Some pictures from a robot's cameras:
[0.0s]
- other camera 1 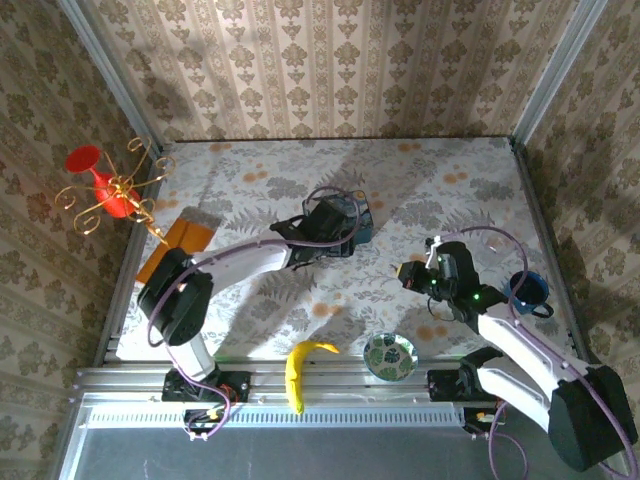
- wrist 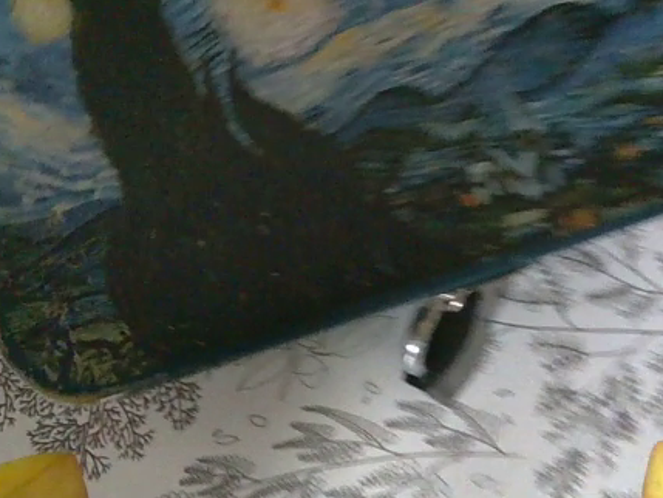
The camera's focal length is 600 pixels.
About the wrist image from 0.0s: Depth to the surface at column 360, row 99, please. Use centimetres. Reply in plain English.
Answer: The camera is 11.3 cm from the surface at column 360, row 99.
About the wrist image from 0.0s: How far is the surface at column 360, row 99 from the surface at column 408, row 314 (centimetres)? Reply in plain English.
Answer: It's about 8.9 cm.
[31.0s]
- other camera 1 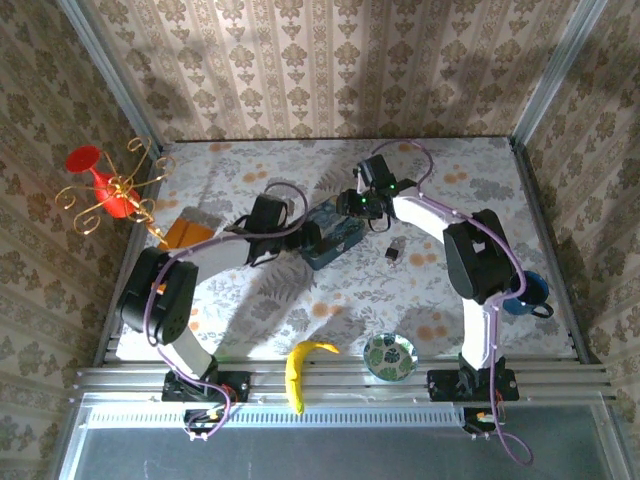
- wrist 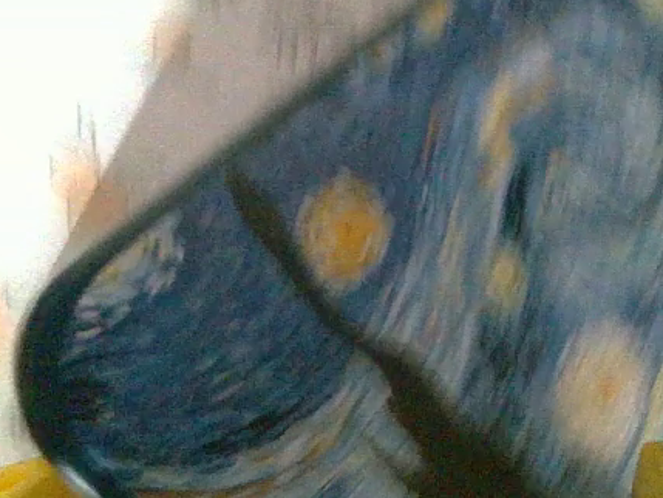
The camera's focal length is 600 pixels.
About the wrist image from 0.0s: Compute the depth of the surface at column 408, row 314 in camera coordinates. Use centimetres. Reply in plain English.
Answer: 18.5 cm.
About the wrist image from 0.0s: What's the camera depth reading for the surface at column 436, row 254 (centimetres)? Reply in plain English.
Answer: I'd say 11.1 cm.
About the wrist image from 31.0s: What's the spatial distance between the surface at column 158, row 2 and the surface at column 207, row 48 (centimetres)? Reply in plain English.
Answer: That's roughly 1.5 cm.
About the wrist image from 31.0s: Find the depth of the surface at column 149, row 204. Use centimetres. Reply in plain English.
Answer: Around 13.9 cm.
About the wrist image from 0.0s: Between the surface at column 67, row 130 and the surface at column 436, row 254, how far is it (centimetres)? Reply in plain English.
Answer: Just about 6.8 cm.
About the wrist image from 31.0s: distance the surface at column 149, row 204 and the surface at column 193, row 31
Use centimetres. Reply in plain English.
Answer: Around 4.4 cm, point to point.
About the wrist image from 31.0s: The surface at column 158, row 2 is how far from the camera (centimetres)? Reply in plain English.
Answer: The surface at column 158, row 2 sits about 14.4 cm away.
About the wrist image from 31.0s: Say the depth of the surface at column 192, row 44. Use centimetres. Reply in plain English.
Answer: Close to 14.7 cm.
